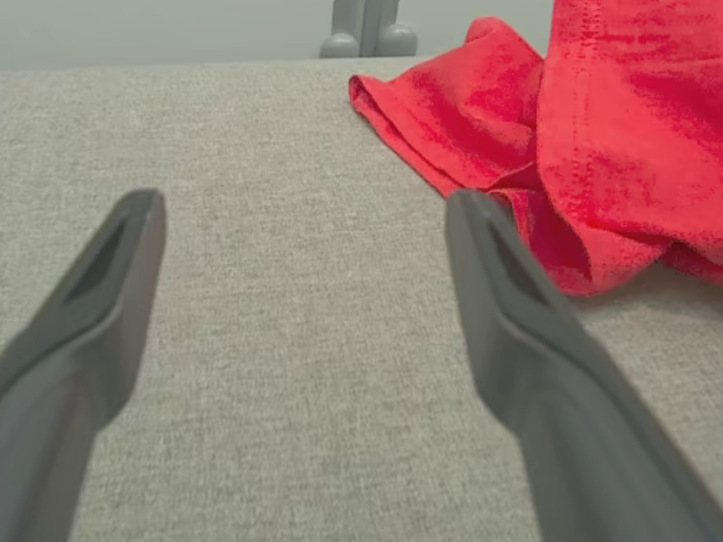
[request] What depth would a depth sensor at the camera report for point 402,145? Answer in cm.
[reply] Roughly 29.0cm.
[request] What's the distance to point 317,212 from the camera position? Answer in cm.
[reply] It's roughly 25.3cm from the lens.
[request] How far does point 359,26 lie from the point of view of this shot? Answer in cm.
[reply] Somewhere near 67.8cm.
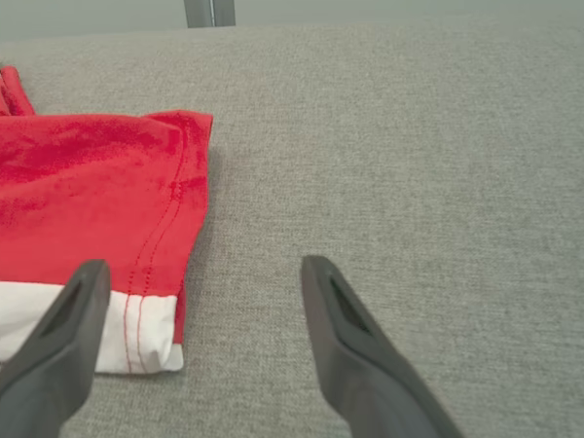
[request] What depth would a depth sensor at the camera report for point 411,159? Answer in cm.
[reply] Roughly 23.5cm.
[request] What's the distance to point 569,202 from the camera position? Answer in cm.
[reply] It's roughly 21.7cm from the lens.
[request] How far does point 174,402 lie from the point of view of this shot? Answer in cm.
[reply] Somewhere near 14.7cm.
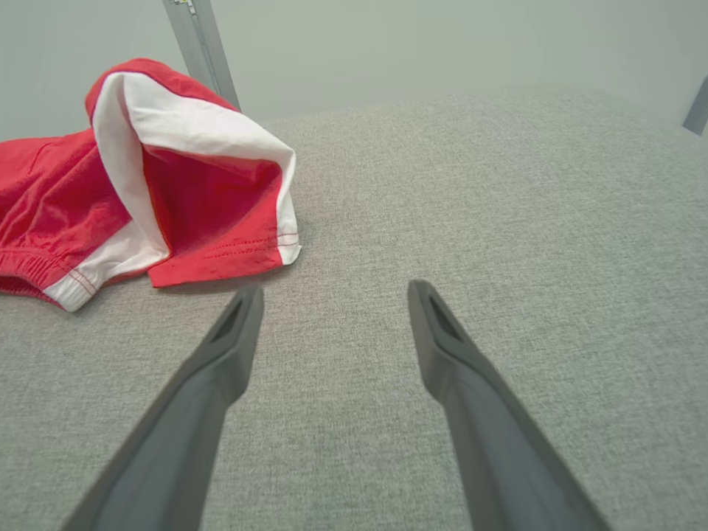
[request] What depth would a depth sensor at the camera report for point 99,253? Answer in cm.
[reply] Roughly 19.8cm.
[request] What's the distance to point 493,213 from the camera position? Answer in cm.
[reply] It's roughly 23.5cm from the lens.
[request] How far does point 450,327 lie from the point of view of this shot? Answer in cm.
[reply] Somewhere near 9.1cm.
